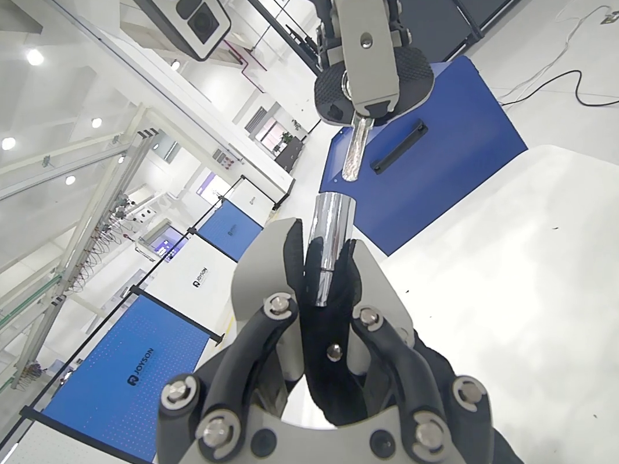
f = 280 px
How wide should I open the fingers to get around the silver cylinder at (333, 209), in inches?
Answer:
0.6 inches
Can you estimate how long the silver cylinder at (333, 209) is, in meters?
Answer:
0.051 meters
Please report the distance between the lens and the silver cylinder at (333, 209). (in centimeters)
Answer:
12.6 centimeters
